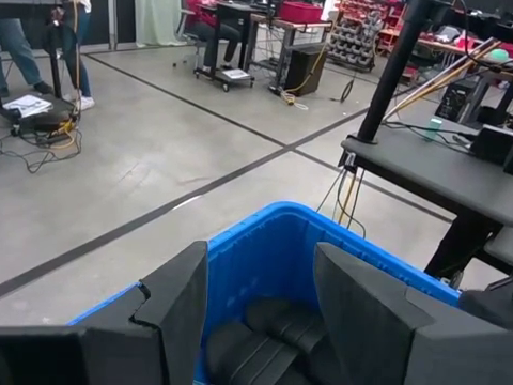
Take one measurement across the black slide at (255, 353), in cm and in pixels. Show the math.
Physical size ≈ 14.1 cm
Opposite edges: (205, 353), (298, 353)
Apparent size = 298 − 205 = 93 px
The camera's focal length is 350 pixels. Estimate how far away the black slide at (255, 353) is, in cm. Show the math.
Depth = focal length × physical size ÷ apparent size = 350 × 14.1 ÷ 93 = 53.1 cm
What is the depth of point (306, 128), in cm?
402.9
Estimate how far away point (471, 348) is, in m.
0.04
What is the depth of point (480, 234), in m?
0.83
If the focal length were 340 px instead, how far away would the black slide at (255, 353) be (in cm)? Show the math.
Depth = focal length × physical size ÷ apparent size = 340 × 14.1 ÷ 93 = 51.5 cm
